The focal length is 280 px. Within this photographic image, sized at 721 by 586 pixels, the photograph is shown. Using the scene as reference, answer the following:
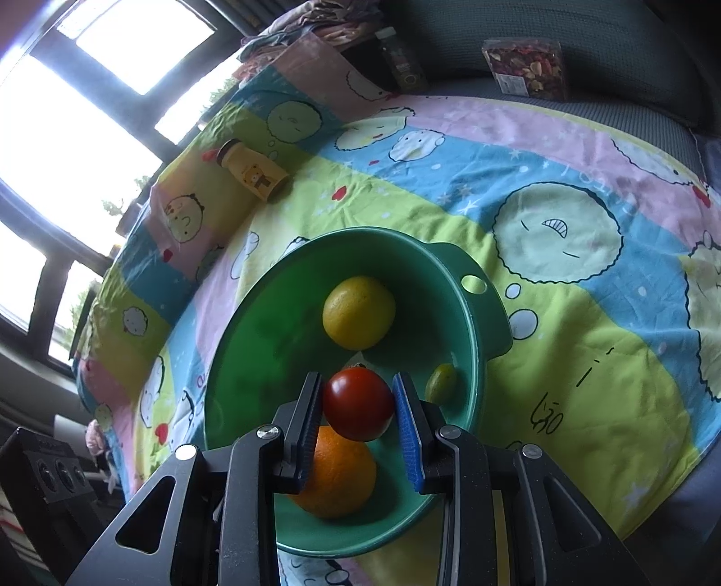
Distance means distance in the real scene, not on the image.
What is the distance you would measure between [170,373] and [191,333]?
0.103 meters

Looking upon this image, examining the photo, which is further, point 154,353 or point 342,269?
point 154,353

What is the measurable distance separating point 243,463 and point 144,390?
651 millimetres

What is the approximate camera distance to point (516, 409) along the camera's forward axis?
5.45 inches

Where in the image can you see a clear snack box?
(525, 68)

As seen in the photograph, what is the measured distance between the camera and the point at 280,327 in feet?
0.799

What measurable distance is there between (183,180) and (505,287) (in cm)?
57.5

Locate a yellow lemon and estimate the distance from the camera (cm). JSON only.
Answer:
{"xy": [359, 312], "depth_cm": 18.9}

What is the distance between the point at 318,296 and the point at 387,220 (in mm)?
109

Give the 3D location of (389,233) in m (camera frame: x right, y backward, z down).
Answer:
(0.018, -0.156, -0.043)

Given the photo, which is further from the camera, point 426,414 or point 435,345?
point 435,345

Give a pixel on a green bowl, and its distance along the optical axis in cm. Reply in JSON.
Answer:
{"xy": [225, 361], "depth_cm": 21.2}

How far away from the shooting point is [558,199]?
18.4 cm

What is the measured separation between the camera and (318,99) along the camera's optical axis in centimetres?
45.7

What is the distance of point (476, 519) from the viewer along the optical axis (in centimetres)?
4.4

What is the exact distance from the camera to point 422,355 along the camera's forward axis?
19.0cm

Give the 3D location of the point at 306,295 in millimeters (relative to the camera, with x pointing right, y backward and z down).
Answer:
(-44, -236, -12)

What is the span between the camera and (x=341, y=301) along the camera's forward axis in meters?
0.194

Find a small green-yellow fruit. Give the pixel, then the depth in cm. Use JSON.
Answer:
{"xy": [442, 383], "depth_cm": 16.3}

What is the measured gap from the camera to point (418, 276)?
0.164 meters

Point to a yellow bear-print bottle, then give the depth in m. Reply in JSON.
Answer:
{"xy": [253, 174], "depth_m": 0.415}

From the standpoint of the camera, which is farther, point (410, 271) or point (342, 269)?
point (342, 269)
